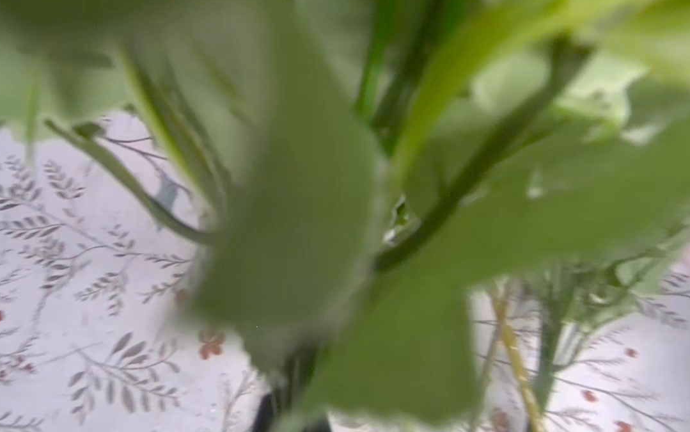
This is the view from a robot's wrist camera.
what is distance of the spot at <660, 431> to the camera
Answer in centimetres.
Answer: 29.7cm.
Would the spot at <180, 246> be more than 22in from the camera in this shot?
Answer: Nope.
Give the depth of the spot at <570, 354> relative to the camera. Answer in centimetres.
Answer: 30.1cm.
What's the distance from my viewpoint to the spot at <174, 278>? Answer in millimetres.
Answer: 259mm.
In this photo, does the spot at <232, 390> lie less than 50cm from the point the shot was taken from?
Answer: Yep.
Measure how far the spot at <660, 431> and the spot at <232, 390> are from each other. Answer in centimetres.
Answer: 25.5cm.
